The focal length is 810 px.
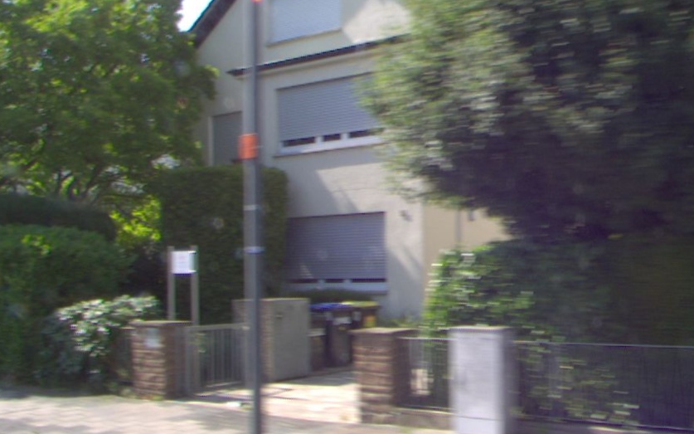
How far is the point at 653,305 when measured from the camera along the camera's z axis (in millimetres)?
7147

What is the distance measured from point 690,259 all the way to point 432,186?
283 centimetres

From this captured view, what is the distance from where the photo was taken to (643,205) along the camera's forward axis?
703cm

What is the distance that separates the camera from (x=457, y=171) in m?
8.08

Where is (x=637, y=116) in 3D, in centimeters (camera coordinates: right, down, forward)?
(252, -86, 685)

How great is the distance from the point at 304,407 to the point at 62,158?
8544 mm

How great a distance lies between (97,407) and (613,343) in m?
6.83

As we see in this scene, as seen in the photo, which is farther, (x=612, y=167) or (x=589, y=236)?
(x=589, y=236)

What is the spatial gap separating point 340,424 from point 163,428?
2.00 metres

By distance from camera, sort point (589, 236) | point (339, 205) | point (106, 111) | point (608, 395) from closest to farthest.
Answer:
1. point (608, 395)
2. point (589, 236)
3. point (106, 111)
4. point (339, 205)

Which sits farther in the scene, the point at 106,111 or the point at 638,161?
the point at 106,111

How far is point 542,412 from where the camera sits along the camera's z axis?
8.03 metres

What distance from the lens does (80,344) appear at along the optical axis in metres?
12.7

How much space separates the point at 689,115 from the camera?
6980 mm

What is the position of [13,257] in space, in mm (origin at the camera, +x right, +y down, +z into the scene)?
(-5233, 678, 14486)

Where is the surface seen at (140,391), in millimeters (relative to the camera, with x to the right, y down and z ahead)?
(-2752, 2311, 11801)

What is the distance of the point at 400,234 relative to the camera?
16.7 m

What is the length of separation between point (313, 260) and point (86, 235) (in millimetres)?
4928

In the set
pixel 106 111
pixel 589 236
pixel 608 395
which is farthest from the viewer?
pixel 106 111

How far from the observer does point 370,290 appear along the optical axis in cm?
1728

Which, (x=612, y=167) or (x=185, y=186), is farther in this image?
(x=185, y=186)

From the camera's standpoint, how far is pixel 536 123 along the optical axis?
701 centimetres

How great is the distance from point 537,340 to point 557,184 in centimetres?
152
